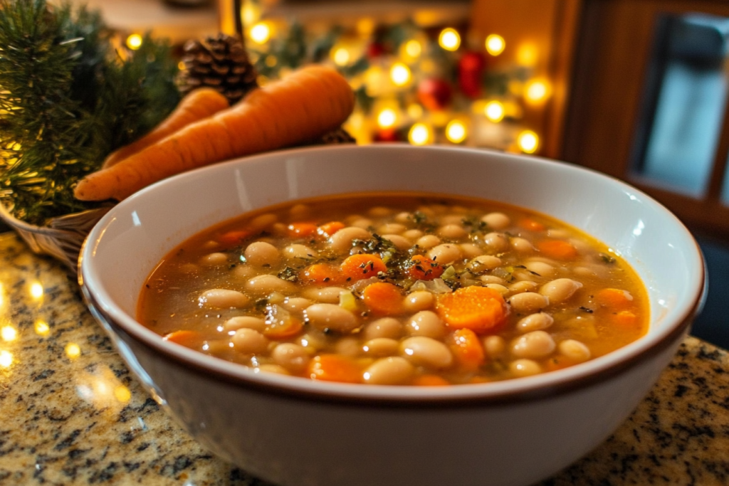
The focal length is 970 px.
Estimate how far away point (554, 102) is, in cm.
99.6
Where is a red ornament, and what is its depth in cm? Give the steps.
Location: (471, 72)
Edge pixels: (468, 97), (473, 51)
Span in the image = √((473 − 468)² + (97 − 51)²) = 46 px
Real span ≈ 4.4 cm
Distance from the camera = focal length × real span ÷ span in the image = 970 × 4.4 ÷ 46 = 92.8 cm
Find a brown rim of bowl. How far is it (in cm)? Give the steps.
Location: (433, 398)
Edge pixels: (110, 328), (688, 328)
Span in the image = 688 − 110 = 578 px
Real span ≈ 15.4 cm
Distance from the camera = focal length × real span ÷ span in the image = 970 × 15.4 ÷ 578 = 25.8 cm
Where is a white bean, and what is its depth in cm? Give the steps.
Location: (331, 317)
Edge pixels: (304, 312), (359, 324)
Span in the image = √((359 − 304)² + (324 − 312)²) = 56 px
Real span ≈ 2.0 cm
Distance from the camera = focal length × real span ÷ span in the image = 970 × 2.0 ÷ 56 = 34.6 cm
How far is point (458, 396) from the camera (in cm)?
25.5
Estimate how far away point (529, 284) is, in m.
0.38
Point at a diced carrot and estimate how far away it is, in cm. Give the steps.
Location: (473, 309)
Edge pixels: (436, 305), (506, 312)
Span in the image = √((506 − 436)² + (312 − 305)²) = 70 px
Real span ≈ 2.6 cm
Distance from the camera = focal length × real span ÷ span in the image = 970 × 2.6 ÷ 70 = 36.0 cm
